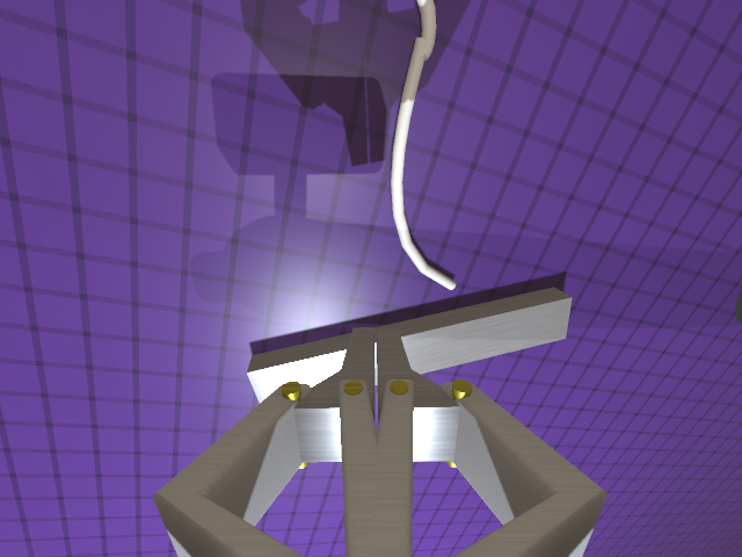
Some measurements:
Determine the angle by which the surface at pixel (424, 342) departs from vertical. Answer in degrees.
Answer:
Approximately 90°
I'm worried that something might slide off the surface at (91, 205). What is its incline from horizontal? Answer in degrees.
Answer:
Approximately 0°
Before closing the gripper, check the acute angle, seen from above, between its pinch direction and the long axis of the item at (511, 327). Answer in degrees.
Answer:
Approximately 8°
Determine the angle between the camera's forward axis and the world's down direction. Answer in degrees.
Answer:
Approximately 25°
